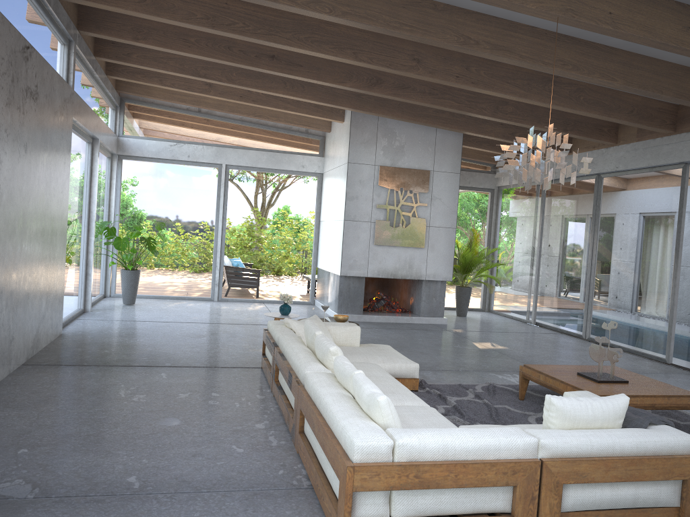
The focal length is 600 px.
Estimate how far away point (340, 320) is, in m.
7.05
